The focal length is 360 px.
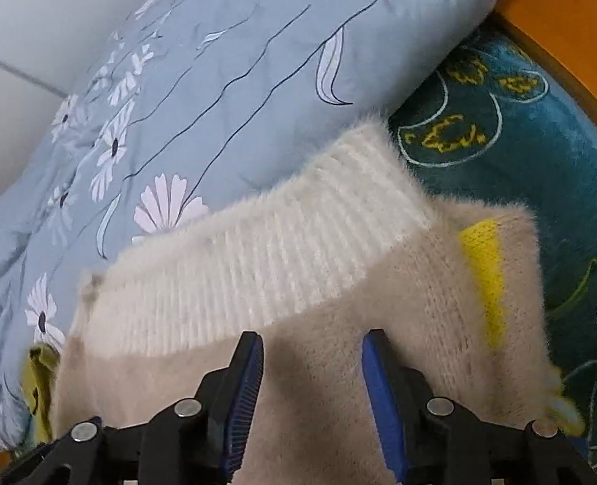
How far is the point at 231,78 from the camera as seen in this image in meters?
0.370

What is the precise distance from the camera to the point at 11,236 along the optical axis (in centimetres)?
79.2

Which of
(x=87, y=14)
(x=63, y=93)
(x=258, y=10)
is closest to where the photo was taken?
(x=258, y=10)

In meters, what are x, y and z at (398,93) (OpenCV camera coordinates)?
(0.089, -0.132, 0.289)

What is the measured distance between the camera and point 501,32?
26.7cm

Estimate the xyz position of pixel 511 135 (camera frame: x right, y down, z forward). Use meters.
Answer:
(0.172, -0.086, 0.242)

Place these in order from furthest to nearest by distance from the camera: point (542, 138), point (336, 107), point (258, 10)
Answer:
point (258, 10), point (336, 107), point (542, 138)

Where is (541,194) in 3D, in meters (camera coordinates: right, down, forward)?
(0.182, -0.035, 0.221)

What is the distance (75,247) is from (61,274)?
0.279 feet

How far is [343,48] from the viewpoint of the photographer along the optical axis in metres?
0.285

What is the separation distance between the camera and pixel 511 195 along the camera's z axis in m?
0.234

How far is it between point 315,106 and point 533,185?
0.201 meters

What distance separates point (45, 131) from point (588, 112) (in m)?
1.592

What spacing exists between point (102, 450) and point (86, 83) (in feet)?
3.426

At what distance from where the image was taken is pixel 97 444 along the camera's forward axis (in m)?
0.063

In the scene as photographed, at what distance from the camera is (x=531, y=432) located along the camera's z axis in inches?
2.42

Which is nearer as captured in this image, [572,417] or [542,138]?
[572,417]

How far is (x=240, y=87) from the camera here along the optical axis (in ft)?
1.169

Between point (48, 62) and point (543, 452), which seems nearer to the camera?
point (543, 452)

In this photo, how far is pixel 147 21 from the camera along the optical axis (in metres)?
0.676

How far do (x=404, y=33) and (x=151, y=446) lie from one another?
313mm

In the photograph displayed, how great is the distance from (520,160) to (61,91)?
142.0 centimetres

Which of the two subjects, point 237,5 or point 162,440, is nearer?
point 162,440
